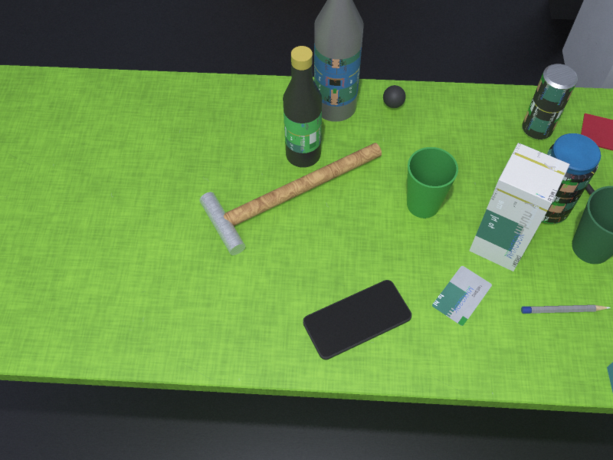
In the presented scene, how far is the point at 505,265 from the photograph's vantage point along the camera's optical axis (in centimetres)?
103.6

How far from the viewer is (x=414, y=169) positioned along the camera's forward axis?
1.056 meters

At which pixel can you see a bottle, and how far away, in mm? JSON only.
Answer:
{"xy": [303, 112], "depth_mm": 1020}

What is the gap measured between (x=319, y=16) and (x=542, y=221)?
47.4 centimetres

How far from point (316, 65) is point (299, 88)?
0.128 m

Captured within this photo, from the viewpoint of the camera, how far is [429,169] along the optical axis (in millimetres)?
1068

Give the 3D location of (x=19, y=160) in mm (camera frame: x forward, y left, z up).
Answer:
(1152, 487, 118)

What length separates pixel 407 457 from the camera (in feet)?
5.152

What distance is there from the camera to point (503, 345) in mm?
978

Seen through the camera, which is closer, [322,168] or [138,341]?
[138,341]

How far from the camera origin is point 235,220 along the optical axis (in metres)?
1.065

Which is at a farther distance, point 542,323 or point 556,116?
point 556,116

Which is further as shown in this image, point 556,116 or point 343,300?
point 556,116

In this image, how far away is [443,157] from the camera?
1036 mm

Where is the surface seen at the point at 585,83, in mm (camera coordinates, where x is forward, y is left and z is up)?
(2003, -821, 433)

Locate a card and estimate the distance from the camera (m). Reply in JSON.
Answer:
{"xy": [461, 295], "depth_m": 1.018}

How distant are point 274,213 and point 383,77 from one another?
1.206 metres

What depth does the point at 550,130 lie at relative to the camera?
1.146m

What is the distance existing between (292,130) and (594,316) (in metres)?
0.532
